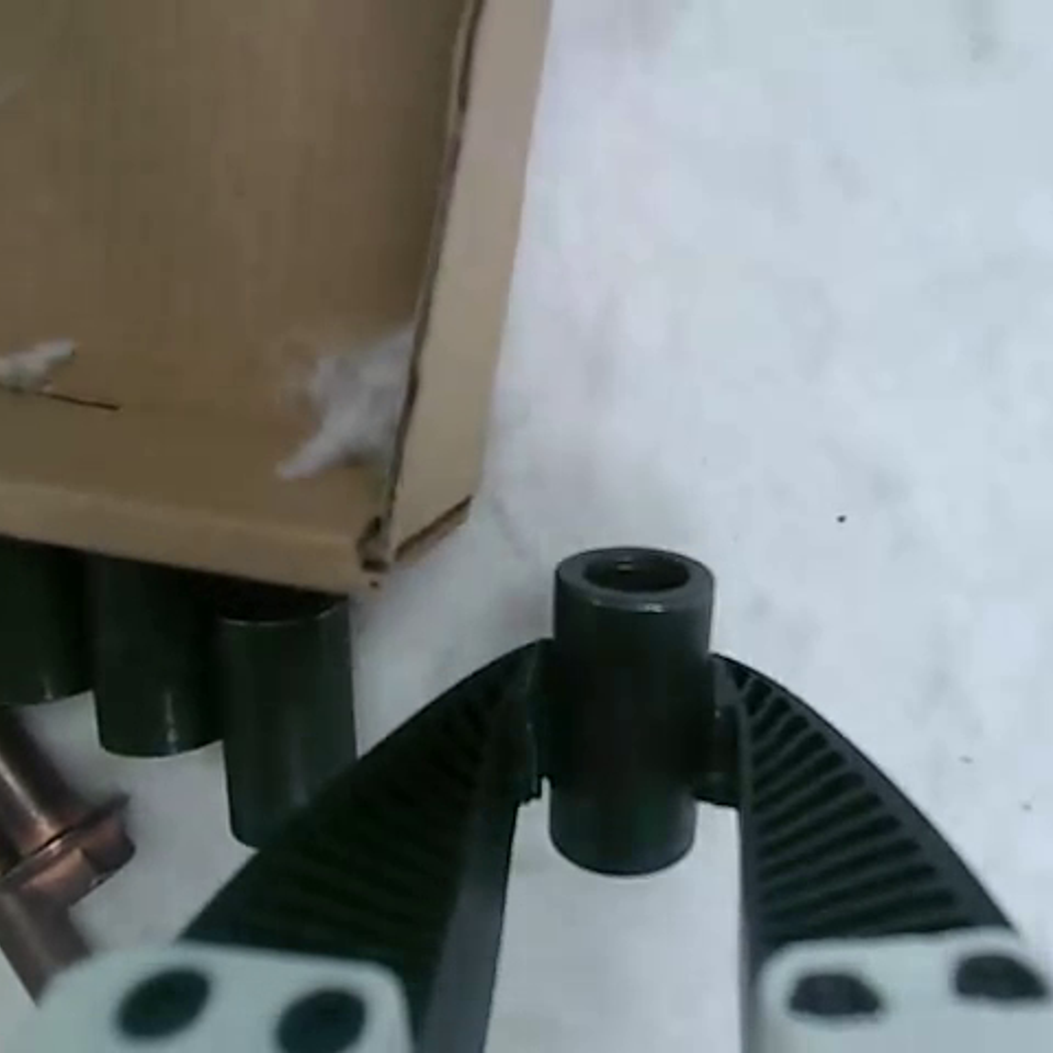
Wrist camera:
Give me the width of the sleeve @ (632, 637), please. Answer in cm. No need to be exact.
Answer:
Around 2 cm, I'd say.
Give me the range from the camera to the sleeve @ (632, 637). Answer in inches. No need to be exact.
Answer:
Roughly 4 in from the viewpoint.
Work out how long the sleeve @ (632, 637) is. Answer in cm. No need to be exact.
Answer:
4 cm.
